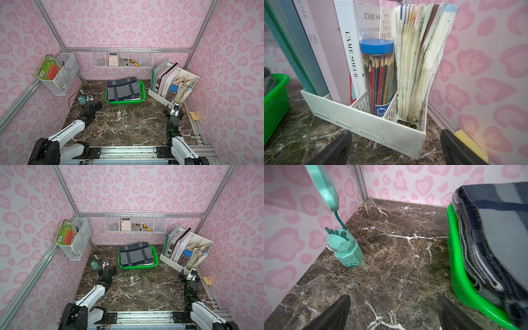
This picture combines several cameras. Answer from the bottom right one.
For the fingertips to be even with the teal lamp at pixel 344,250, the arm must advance 11.7 cm.
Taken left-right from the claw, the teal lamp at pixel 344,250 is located 10.9 cm to the left.
